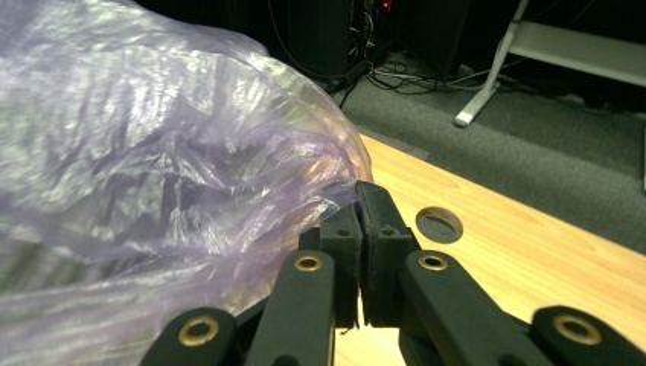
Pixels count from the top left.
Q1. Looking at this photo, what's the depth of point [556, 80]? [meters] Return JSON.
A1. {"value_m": 1.718}

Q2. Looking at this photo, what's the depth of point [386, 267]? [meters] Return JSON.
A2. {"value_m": 0.079}

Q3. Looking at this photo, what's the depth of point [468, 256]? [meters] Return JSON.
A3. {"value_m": 0.324}

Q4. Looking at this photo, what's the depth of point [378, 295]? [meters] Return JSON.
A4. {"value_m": 0.080}

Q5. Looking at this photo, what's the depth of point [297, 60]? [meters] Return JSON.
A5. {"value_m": 1.643}

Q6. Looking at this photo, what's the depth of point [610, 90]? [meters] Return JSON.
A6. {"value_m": 1.623}

